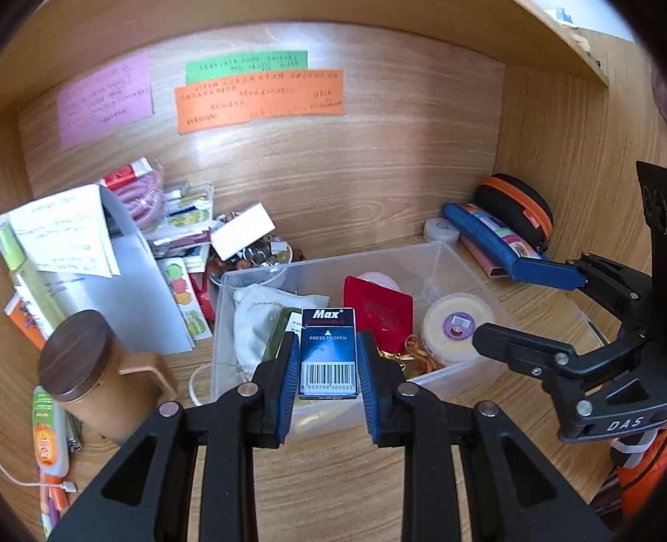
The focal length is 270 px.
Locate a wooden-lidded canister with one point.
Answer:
(91,372)

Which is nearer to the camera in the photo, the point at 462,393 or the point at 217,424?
the point at 217,424

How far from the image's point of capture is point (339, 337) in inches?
4.85

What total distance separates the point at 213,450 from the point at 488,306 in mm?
229

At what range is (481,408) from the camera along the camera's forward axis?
0.065m

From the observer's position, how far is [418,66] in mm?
285

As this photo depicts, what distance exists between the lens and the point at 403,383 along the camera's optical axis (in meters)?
0.080

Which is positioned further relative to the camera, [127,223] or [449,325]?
[449,325]

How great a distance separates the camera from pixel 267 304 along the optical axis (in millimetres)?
241

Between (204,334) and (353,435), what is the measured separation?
0.199 m

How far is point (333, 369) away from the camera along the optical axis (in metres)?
0.113

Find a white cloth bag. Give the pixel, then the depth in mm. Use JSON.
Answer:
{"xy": [260, 321], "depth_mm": 229}

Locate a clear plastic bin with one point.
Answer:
[372, 256]

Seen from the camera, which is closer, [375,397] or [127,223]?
[375,397]

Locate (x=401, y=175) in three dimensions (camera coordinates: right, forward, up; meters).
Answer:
(0.107, 0.390, 0.149)

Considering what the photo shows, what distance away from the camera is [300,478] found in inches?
6.59

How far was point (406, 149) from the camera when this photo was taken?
0.365 metres

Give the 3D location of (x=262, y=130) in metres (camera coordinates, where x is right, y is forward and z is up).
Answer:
(-0.087, 0.287, 0.173)

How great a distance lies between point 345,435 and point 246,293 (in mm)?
165

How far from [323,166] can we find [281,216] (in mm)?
91
